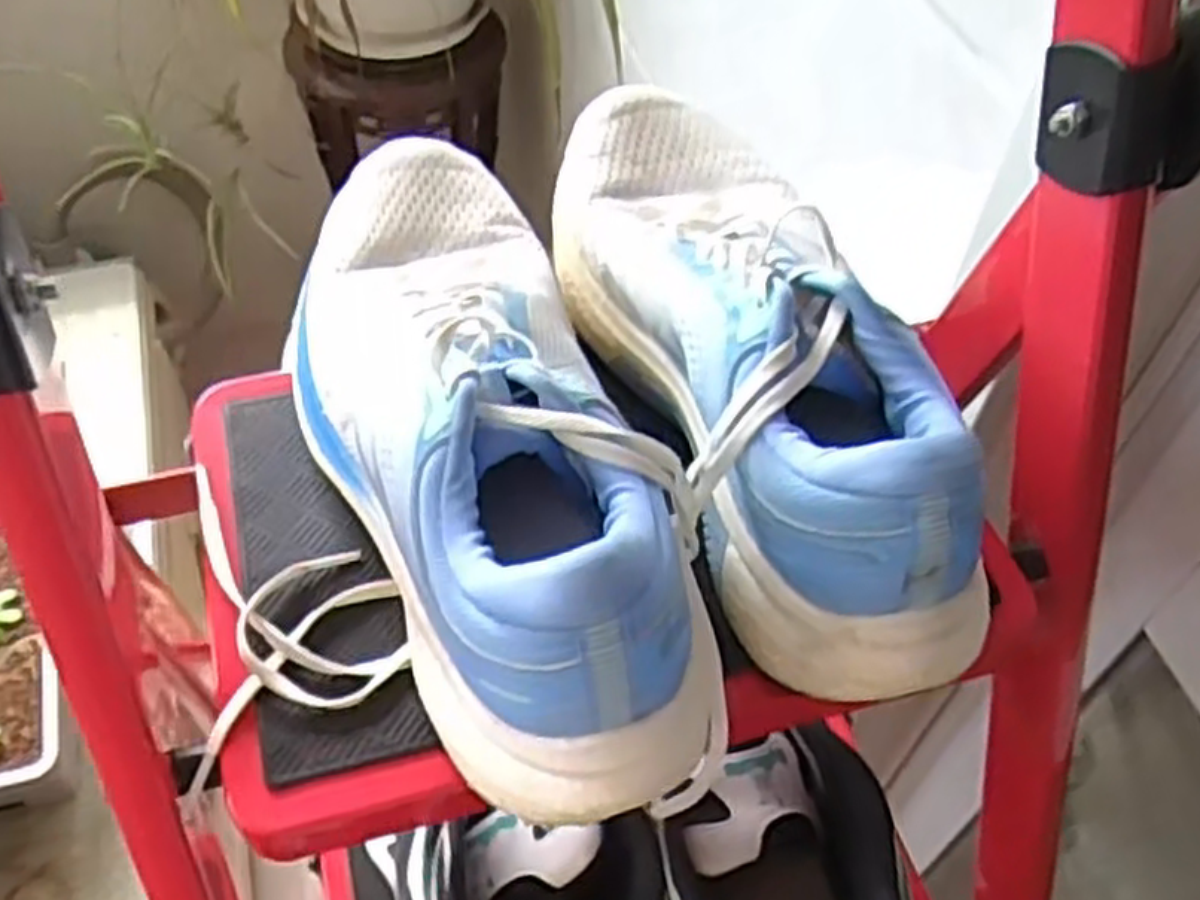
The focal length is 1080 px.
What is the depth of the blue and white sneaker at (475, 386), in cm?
36.5
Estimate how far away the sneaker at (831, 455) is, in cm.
40.2
